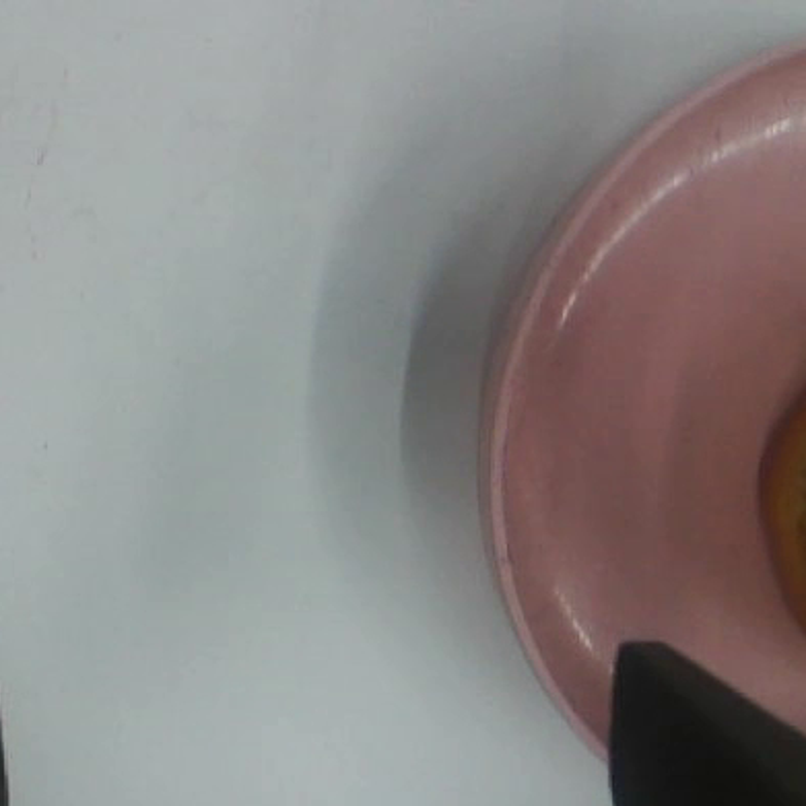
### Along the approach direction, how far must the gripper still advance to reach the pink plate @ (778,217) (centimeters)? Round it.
roughly 17 centimeters

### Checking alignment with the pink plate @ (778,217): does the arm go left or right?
right

